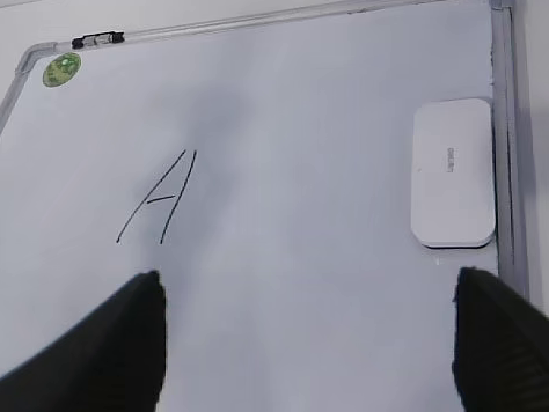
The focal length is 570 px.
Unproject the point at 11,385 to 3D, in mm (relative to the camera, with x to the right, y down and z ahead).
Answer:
(-35, 24, 79)

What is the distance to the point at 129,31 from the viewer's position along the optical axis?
72.4 cm

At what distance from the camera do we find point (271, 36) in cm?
62.9

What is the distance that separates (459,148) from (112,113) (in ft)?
1.31

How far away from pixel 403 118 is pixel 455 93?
0.05 meters

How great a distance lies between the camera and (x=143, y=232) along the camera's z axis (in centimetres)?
56.8

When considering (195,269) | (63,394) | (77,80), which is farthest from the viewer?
(77,80)

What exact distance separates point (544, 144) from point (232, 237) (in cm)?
28.2

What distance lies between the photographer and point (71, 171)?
0.65 metres

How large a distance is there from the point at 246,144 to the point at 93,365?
494mm

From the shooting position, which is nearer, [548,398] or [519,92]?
[548,398]

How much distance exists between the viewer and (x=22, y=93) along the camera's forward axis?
74.1cm

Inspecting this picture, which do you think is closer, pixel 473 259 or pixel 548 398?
pixel 548 398

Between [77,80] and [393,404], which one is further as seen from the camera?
[77,80]

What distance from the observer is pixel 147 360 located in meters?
0.11

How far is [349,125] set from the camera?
0.53 meters

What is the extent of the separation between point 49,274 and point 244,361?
244 millimetres

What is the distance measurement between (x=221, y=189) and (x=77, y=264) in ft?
0.53

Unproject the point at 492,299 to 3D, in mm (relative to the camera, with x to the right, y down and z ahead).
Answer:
(38, 16, 98)

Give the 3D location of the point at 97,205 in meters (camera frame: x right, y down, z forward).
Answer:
(-0.183, -0.001, 0.608)

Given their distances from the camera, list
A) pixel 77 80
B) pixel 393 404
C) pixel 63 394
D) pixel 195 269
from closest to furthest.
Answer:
1. pixel 63 394
2. pixel 393 404
3. pixel 195 269
4. pixel 77 80

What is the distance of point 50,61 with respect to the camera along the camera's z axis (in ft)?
2.47

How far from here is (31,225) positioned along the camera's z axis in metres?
0.63
